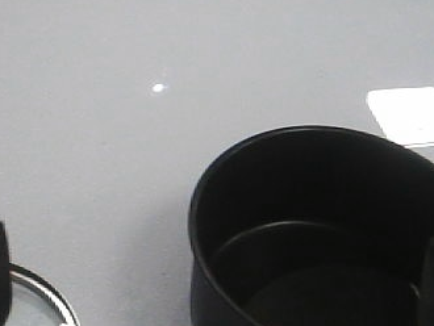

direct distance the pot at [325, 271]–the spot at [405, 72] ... 26.9 centimeters
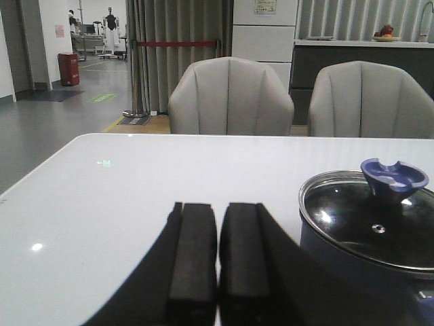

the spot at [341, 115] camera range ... 126.0 centimeters
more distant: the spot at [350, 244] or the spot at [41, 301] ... the spot at [41, 301]
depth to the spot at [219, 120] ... 128.2 centimeters
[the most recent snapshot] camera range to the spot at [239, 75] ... 127.7 centimeters
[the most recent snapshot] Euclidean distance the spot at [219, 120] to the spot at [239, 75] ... 18.6 centimeters
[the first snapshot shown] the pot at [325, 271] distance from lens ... 42.8 centimeters
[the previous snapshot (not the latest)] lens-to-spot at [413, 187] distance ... 39.1 centimeters
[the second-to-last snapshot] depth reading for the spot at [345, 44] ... 64.5 centimeters
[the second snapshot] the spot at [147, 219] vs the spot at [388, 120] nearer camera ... the spot at [147, 219]
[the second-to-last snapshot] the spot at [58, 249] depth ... 43.3 centimeters
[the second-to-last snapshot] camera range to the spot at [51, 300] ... 40.4 centimeters
